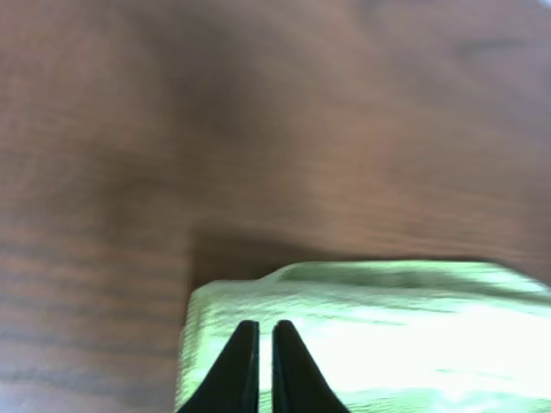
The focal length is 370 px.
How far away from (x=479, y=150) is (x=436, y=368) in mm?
171

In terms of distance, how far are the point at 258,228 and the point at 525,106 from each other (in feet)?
0.953

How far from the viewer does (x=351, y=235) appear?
0.230 metres

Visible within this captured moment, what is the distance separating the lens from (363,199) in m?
0.237

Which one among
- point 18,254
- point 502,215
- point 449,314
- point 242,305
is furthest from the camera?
point 502,215

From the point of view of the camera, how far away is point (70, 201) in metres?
0.159

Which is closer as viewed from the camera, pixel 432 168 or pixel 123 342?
pixel 123 342

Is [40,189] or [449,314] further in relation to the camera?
[449,314]

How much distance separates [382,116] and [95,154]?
18.1 cm

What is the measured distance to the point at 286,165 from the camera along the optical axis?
0.213 meters

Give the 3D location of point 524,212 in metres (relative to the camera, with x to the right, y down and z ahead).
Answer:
(0.210, 0.005, 0.321)

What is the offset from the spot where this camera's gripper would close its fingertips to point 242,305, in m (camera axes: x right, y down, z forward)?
(-0.012, 0.015, 0.088)

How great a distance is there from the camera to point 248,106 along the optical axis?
0.675ft

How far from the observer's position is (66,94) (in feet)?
0.533

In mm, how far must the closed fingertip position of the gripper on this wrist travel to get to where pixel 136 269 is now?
95

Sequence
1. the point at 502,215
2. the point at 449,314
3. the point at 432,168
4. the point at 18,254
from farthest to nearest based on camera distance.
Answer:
the point at 502,215
the point at 432,168
the point at 449,314
the point at 18,254

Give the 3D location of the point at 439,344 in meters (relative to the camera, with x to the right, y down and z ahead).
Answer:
(0.103, 0.088, 0.238)

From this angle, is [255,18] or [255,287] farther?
[255,18]

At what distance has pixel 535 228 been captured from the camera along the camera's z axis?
12.85 inches

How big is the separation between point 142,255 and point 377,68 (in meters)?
0.195

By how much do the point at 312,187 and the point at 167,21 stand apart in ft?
0.389

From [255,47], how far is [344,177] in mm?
93

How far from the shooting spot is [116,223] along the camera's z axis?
0.547 feet

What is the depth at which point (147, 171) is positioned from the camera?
0.176 m

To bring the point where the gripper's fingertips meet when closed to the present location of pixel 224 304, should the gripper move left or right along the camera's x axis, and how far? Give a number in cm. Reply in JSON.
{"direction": "left", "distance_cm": 2.1}

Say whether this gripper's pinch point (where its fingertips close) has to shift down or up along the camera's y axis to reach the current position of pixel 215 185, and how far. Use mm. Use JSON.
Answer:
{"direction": "up", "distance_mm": 45}

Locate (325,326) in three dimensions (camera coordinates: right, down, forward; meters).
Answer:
(0.026, 0.064, 0.201)
